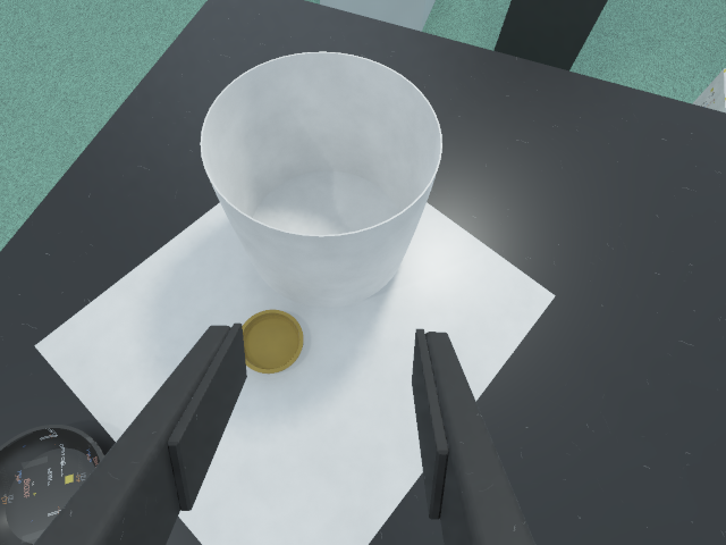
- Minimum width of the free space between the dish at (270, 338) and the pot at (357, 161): 0.02 m
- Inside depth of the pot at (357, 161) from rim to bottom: 0.19 m
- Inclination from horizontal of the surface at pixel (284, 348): 0°
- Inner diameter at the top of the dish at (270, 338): 0.07 m
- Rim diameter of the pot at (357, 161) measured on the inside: 0.24 m
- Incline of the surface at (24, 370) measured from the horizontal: 0°
